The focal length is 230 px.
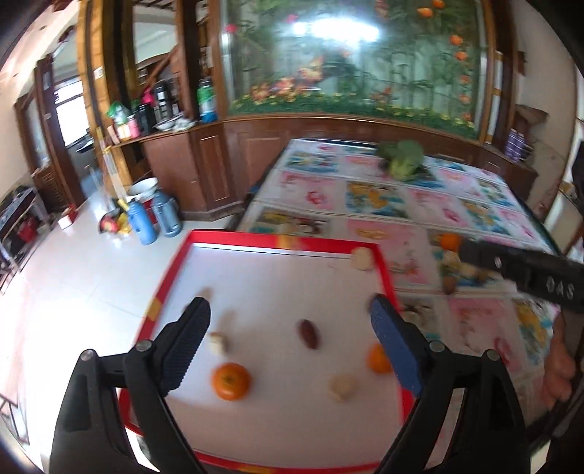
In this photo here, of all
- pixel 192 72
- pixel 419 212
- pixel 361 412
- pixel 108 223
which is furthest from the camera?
pixel 108 223

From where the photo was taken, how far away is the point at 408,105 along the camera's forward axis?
107.4 cm

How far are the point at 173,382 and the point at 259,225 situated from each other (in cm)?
29.7

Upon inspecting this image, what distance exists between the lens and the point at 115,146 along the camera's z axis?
1254mm

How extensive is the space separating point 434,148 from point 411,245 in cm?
124.2

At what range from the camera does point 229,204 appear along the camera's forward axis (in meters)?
1.617

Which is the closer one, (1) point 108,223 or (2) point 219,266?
(2) point 219,266

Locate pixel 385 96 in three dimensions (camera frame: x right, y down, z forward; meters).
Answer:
(0.589, -0.883, 1.073)

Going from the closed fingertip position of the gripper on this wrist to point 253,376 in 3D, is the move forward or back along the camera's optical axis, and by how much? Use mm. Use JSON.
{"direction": "forward", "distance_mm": 48}

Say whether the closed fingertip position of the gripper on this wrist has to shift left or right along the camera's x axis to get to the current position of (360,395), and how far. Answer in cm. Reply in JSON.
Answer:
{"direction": "right", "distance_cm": 6.5}

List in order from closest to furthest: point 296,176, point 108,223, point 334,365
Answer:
point 334,365 < point 296,176 < point 108,223

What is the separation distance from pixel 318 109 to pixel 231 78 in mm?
596

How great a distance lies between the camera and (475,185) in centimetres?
47.7

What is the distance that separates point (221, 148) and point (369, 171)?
1.145 meters

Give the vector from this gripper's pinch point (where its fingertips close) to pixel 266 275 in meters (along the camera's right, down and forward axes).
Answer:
(-0.028, 0.008, 0.140)

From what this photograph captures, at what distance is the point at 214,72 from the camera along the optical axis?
1.031 metres

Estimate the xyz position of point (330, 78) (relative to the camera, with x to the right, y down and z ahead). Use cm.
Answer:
(24.0, -95.8, 106.2)

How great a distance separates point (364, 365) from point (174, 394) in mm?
187

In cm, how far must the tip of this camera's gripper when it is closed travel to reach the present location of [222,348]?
11.4

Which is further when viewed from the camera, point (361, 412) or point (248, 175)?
point (248, 175)

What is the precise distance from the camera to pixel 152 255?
4.533ft

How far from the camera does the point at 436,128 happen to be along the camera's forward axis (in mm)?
1084

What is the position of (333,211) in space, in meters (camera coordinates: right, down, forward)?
(0.078, -0.050, 0.387)

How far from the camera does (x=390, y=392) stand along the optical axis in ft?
0.525

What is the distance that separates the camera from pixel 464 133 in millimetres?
1039

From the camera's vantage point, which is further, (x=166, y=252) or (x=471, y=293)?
(x=166, y=252)

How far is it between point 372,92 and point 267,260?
4.357ft
